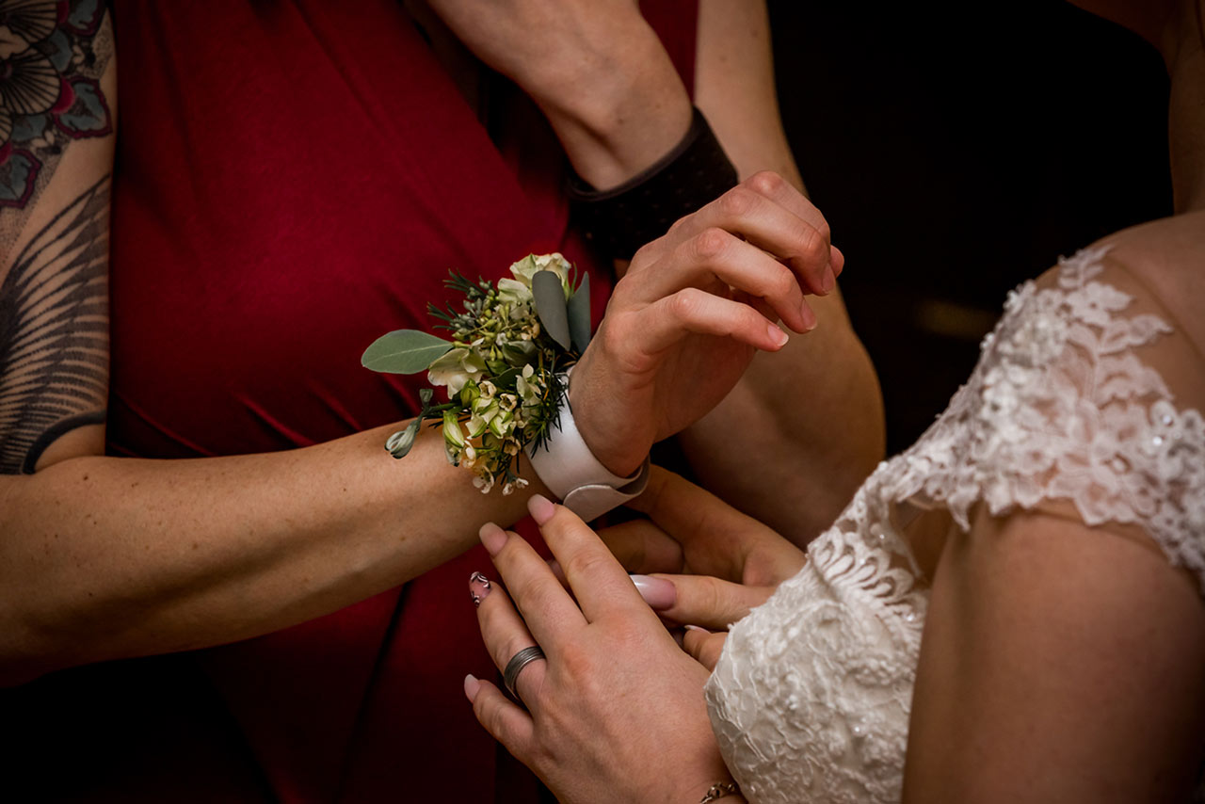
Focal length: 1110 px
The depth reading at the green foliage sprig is 43.4 centimeters.
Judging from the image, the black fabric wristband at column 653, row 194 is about 7.8 centimeters long.
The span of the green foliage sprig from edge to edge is 10.0 centimeters.
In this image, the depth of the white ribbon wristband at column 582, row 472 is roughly 44.7 centimeters.
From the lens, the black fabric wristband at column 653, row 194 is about 52.5 centimeters away.
